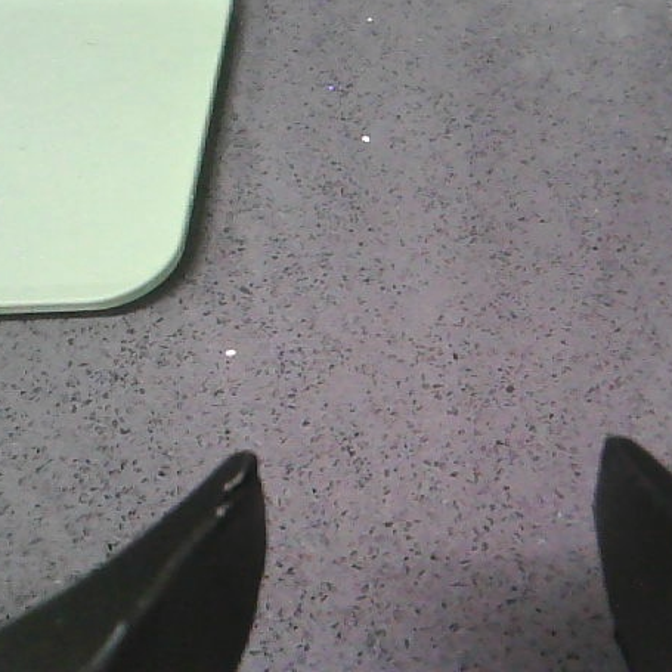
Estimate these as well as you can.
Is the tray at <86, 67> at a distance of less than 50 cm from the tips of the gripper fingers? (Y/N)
Y
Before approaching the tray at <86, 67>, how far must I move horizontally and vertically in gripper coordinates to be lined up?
left by 20.0 cm, up by 4.9 cm
